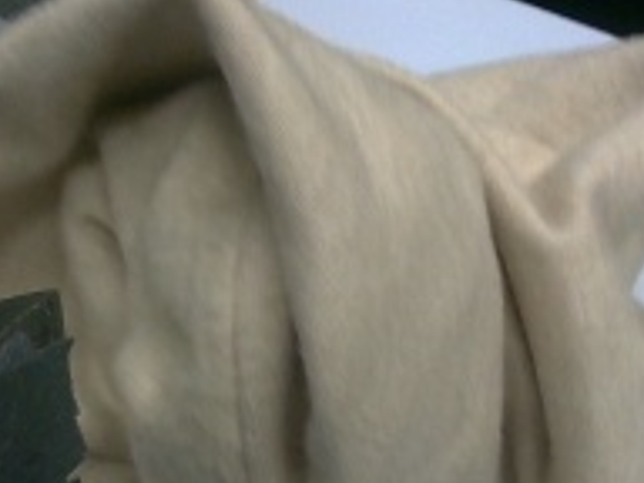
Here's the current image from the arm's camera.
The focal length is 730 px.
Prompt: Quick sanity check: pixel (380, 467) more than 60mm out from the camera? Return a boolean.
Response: True

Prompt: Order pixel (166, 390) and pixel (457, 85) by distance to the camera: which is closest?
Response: Pixel (166, 390)

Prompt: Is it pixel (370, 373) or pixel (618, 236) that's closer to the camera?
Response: Pixel (370, 373)

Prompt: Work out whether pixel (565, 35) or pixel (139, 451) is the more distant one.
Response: Pixel (565, 35)

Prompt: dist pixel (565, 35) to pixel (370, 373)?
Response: 429mm

